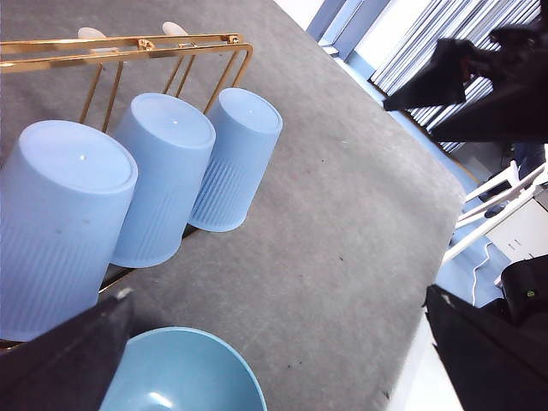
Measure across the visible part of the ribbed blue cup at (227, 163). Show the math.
Physical size: about 12.5 cm
Edge pixels: (202, 229), (255, 94)
Size in the image = sqrt((255 - 202)^2 + (229 - 94)^2) = 145 px
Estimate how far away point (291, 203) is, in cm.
51.4
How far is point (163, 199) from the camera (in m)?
0.258
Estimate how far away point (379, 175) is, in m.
0.699
